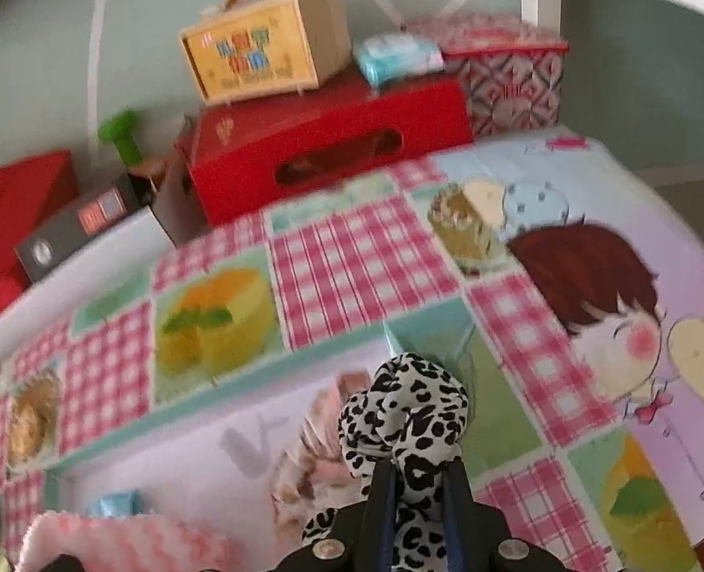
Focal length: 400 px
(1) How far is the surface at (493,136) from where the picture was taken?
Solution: approximately 21.4 inches
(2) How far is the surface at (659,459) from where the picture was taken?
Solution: approximately 6.1 inches
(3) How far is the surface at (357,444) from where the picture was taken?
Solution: approximately 5.1 inches
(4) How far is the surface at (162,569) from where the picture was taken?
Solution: approximately 5.6 inches
